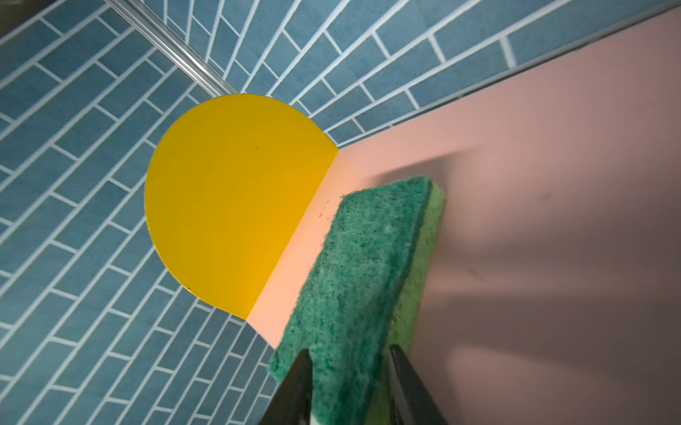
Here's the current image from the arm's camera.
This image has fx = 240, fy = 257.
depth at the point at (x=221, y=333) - 55.4 centimeters
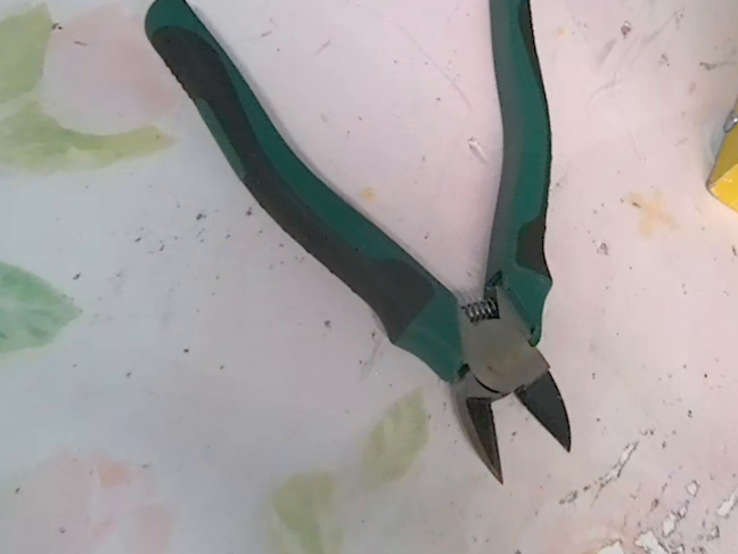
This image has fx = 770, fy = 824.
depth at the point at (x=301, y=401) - 23.5 centimeters
